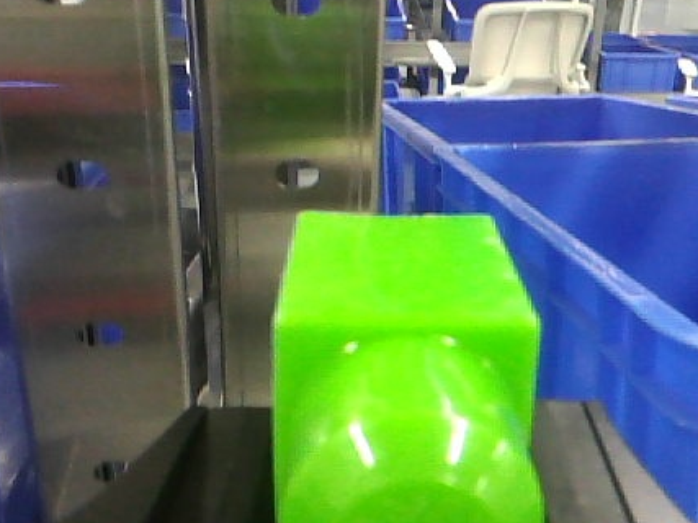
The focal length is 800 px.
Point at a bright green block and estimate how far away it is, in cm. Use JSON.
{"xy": [411, 504], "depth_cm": 7.9}
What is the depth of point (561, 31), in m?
2.302
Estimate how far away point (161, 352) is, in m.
0.238
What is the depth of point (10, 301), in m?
0.225
